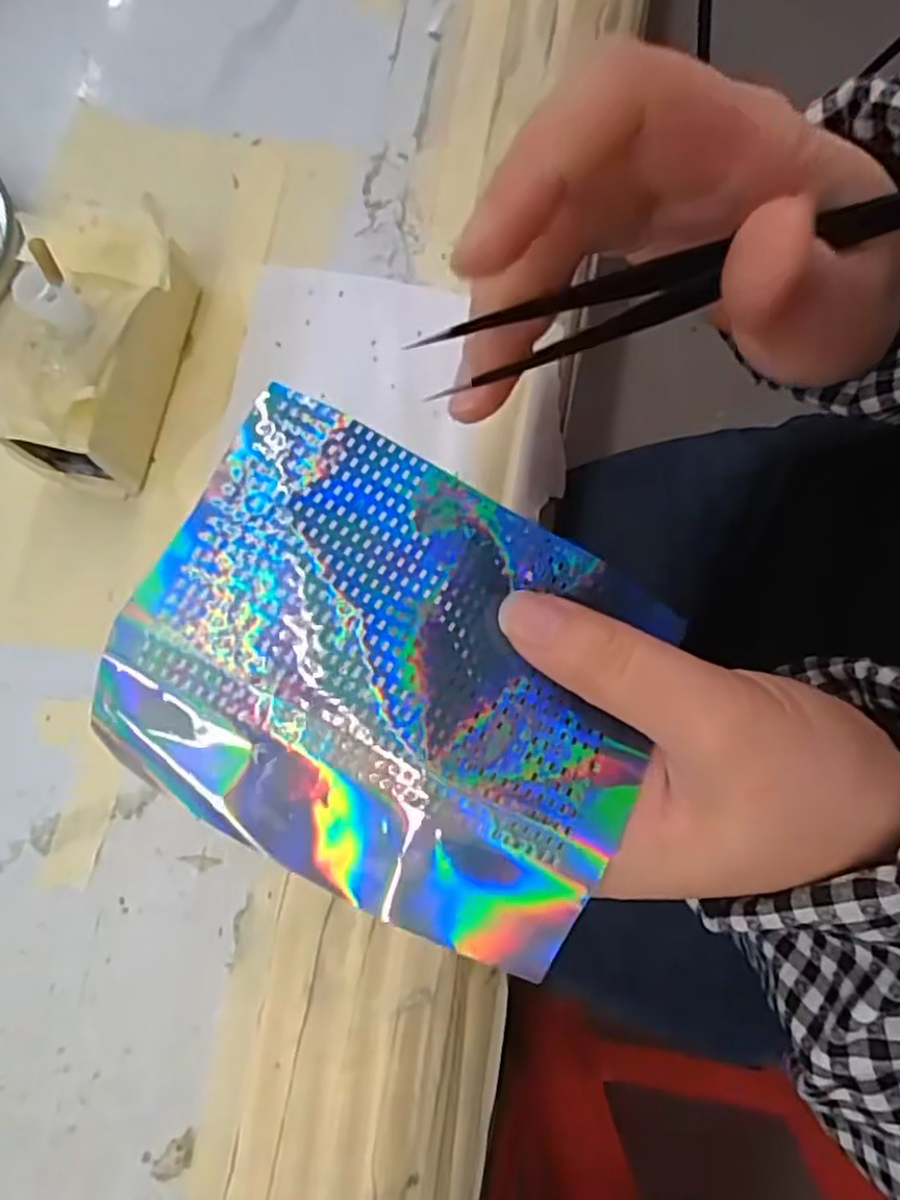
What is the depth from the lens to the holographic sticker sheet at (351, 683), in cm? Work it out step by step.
Edges: (155, 562), (626, 830)
Real size across the view ≈ 12.9 cm
Size in the image = √((626 − 155)² + (830 − 562)²) = 542 px
Focal length ≈ 730 px
Distance = focal length × real size ÷ size in the image = 730 × 12.9 ÷ 542 = 17.4 cm
